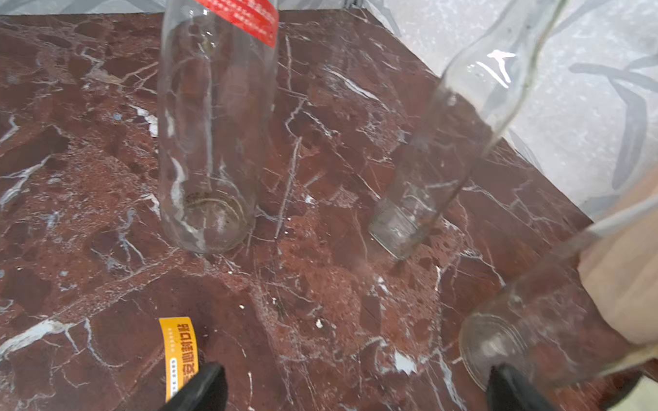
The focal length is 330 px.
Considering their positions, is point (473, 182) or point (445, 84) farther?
point (473, 182)

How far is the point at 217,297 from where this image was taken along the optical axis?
27.9 cm

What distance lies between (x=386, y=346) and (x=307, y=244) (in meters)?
0.11

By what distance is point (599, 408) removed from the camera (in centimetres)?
28.9

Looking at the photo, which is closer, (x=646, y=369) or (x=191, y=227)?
(x=191, y=227)

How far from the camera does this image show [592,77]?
41.4cm

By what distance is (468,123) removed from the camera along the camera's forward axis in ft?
0.70

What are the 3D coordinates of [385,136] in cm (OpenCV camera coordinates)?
(7.9, -9.0, 44.5)

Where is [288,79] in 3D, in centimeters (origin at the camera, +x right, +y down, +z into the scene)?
(-5.7, -17.0, 47.0)

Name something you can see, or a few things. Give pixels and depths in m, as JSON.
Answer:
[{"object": "labelled bottle", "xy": [212, 108], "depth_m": 0.210}]

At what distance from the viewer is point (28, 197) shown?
294mm

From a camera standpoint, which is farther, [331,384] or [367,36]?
[367,36]

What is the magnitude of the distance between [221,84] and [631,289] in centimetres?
40.9

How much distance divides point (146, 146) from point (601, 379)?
0.50 meters

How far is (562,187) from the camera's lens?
484mm

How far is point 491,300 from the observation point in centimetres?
32.5

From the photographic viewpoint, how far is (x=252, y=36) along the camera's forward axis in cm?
18.9

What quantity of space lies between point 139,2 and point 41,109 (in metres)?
0.28
